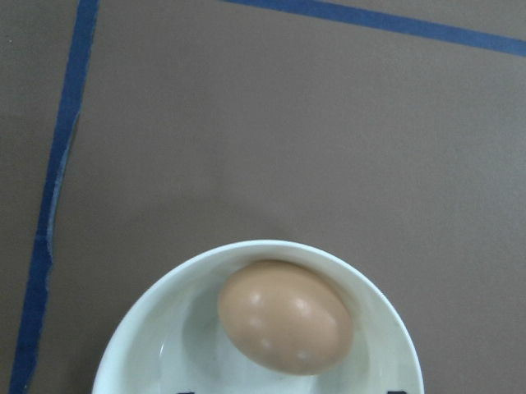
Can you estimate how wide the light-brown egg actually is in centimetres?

about 6 cm

